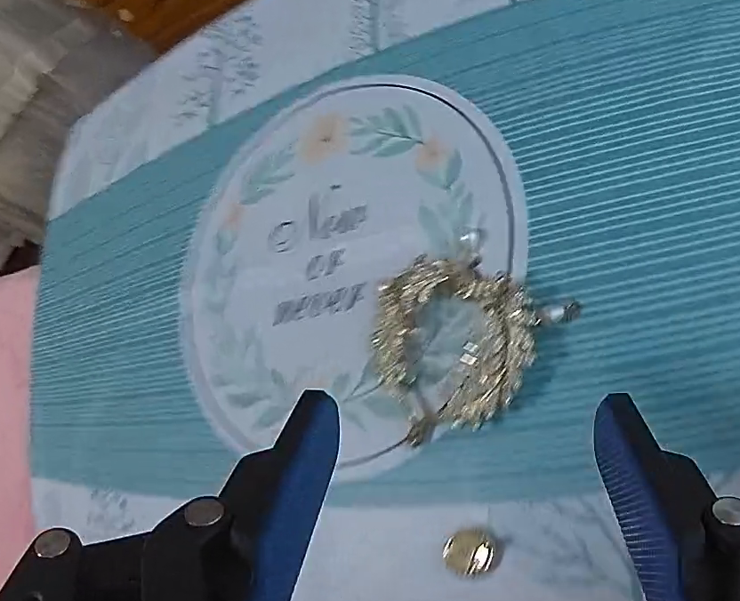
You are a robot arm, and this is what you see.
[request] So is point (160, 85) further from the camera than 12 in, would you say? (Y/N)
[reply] Y
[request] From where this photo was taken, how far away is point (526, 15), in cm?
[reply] 23.4
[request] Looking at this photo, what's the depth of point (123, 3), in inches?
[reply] 35.7
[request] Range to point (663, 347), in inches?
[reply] 6.7
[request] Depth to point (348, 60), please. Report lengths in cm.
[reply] 29.0
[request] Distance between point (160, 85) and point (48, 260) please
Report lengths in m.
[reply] 0.189
